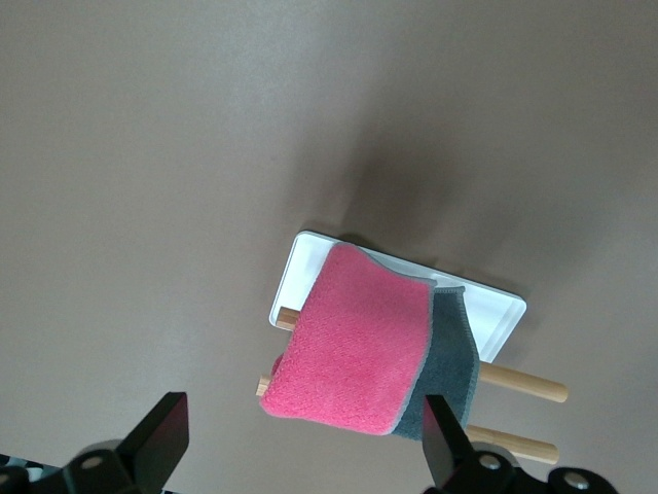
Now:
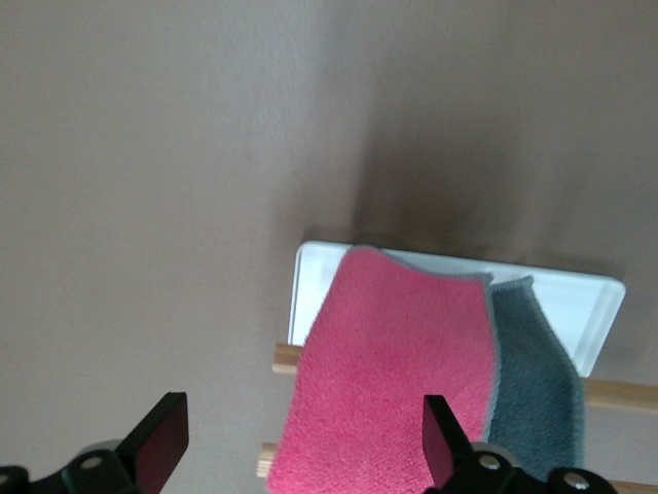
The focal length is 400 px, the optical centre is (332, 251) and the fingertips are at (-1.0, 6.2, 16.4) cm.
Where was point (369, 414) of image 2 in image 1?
[339, 363]
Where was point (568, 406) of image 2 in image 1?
[467, 377]
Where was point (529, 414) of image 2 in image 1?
[442, 379]
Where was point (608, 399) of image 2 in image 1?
[494, 376]
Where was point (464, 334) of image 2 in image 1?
[410, 320]
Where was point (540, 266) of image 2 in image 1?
[472, 279]
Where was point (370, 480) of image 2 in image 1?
[333, 405]
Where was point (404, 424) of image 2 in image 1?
[361, 373]
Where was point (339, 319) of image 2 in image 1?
[328, 296]
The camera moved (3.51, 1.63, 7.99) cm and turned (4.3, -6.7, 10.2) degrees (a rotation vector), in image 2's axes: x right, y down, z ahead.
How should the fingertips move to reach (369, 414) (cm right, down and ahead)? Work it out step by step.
Match in image 1: (339, 363)
Lens distortion: small
Corrected for the turn = (339, 363) rotated by (-4.3, 6.7, -10.2) degrees = (410, 390)
Parallax in x = 410 - 369 = 41 px
Pixels from centre = 410 - 332 = 78 px
Depth = (focal length * move right - pixels from centre * move ahead) / parallax = (400 * 3.51 - 78 * 7.99) / 41 = (1404 - 623.22) / 41 = 780.78 / 41 = 19.0 cm
Right of the camera = (x - centre x) * depth / focal length = (369 - 332) * 19.0 / 400 = 1.8 cm
Down from the camera = (y - centre y) * depth / focal length = (414 - 251) * 19.0 / 400 = 7.7 cm
Offset = (right, down, depth) - fingertips = (1.8, 7.7, 19.0) - (-1.0, 6.2, 16.4) = (2.8, 1.5, 2.6) cm
Between the fingers? no
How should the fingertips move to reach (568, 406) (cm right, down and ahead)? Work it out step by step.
Match in image 1: (467, 377)
Lens distortion: small, but the parallax is too slight for a reliable depth
Depth ≈ 19.6 cm
Right of the camera ≈ 11.7 cm
Down from the camera ≈ 7.7 cm
Offset = (right, down, depth) - fingertips = (11.7, 7.7, 19.6) - (-1.0, 6.2, 16.4) = (12.7, 1.5, 3.2) cm
Between the fingers? no
